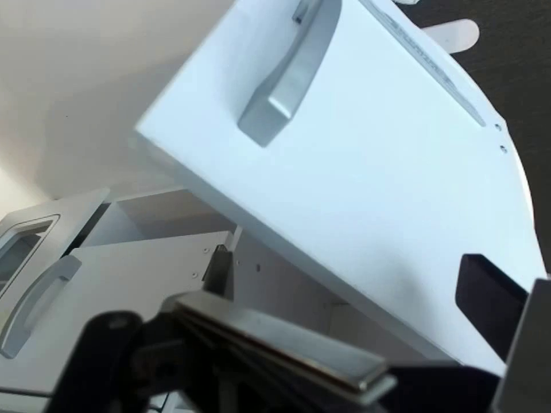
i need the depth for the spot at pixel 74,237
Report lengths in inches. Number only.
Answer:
21.6
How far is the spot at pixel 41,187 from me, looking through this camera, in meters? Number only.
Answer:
0.756
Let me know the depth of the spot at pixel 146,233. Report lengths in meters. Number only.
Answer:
0.653
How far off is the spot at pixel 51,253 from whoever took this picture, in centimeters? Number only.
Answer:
52.4
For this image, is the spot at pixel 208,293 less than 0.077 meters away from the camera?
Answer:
no
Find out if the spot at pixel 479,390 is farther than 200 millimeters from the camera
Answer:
no
